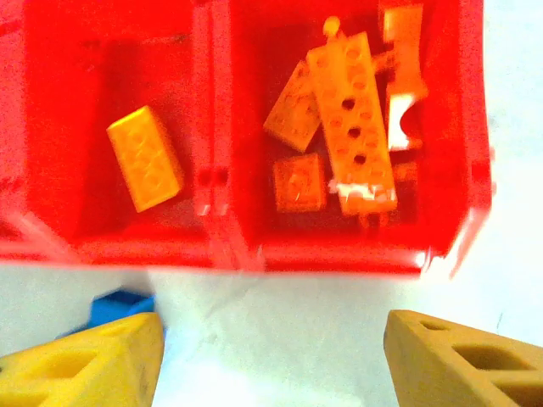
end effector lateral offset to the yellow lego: left: 9 centimeters
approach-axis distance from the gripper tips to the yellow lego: 15 centimeters
